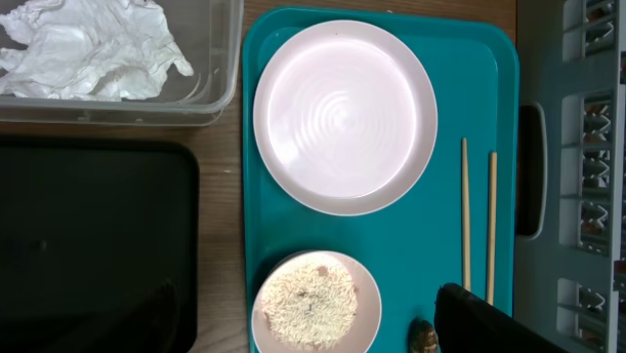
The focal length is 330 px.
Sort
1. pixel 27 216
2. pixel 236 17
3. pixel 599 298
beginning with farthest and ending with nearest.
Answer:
pixel 599 298 → pixel 27 216 → pixel 236 17

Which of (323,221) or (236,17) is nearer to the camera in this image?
(236,17)

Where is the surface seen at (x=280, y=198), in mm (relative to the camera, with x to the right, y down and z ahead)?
(-32, 22, 328)

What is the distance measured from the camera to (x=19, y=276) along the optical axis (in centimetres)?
27.5

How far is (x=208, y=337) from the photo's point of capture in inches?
12.64

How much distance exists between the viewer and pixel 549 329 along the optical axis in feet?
1.210

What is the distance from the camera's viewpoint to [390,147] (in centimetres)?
34.8

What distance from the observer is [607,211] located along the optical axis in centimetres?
31.2

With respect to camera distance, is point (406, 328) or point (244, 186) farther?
point (406, 328)

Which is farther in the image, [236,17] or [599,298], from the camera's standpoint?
[599,298]

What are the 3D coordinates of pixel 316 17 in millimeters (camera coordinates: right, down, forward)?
(3, -151, 317)

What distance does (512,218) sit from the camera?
384 mm

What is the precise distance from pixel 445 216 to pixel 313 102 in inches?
7.66

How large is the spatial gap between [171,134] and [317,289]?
20.2 cm

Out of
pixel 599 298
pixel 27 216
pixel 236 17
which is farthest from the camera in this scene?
pixel 599 298

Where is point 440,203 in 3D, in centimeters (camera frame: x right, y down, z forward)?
(14.1, 3.0, 37.1)

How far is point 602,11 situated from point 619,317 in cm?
28.5

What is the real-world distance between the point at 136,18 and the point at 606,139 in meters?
0.433

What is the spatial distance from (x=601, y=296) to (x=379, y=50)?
1.048ft

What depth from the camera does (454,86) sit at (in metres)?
0.369

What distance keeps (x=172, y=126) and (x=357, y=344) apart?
10.58 inches

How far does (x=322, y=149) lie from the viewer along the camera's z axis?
0.331m

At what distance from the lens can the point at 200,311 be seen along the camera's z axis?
0.318 metres
